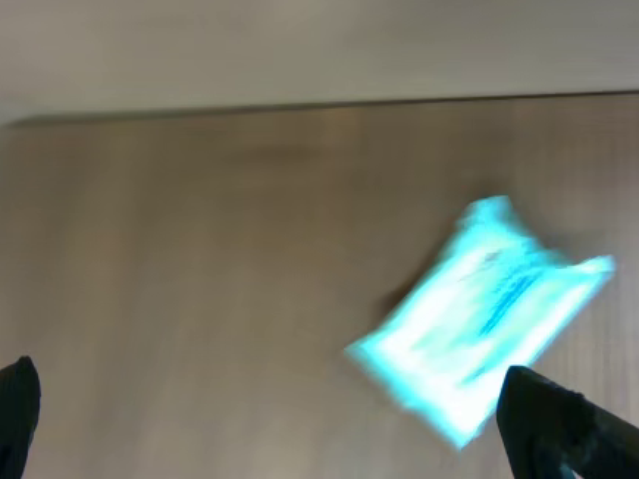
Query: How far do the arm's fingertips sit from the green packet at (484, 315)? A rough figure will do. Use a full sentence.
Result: The gap from the gripper tips to the green packet at (484, 315) is around 23 centimeters.
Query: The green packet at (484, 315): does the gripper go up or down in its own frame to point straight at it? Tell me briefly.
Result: The gripper should go down.
